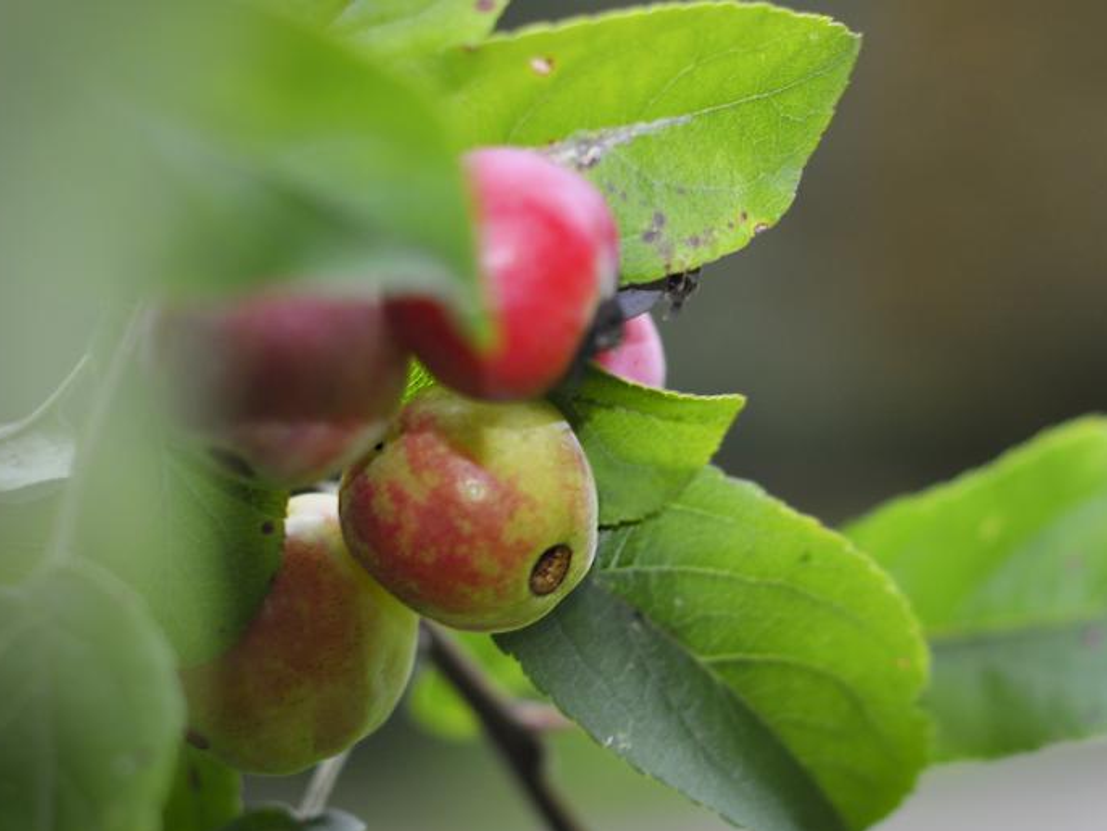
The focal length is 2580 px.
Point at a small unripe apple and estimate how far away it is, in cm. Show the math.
Pixel: (305, 657)
Opposite edges: (244, 770), (334, 501)
Size in pixels = √((334 − 244)² + (770 − 501)²) = 284 px
Actual size ≈ 3.1 cm
Distance from the camera = focal length × actual size ÷ size in pixels = 2580 × 3.1 ÷ 284 = 28.2 cm
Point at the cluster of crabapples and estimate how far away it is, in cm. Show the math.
Pixel: (401, 467)
Opposite edges: (226, 760), (570, 171)
Size in pixels = √((570 − 226)² + (760 − 171)²) = 682 px
Actual size ≈ 6.8 cm
Distance from the camera = focal length × actual size ÷ size in pixels = 2580 × 6.8 ÷ 682 = 25.7 cm
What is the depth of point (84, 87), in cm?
21.4
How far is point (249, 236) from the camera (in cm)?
21.0
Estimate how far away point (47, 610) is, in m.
0.237
